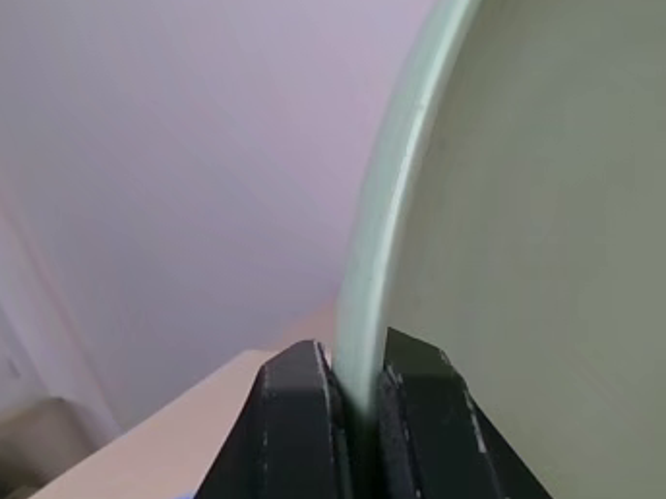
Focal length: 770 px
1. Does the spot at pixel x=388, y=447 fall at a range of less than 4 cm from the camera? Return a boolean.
False
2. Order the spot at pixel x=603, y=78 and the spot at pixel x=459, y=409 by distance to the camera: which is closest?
The spot at pixel x=459, y=409.
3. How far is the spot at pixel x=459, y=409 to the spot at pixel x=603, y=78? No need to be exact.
8 cm.
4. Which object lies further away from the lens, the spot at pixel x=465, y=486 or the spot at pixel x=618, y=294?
The spot at pixel x=618, y=294.
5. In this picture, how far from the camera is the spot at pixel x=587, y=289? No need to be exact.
13 cm.
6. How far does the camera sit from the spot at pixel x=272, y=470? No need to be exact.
7 cm.
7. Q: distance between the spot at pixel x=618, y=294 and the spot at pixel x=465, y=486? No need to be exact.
8 cm.
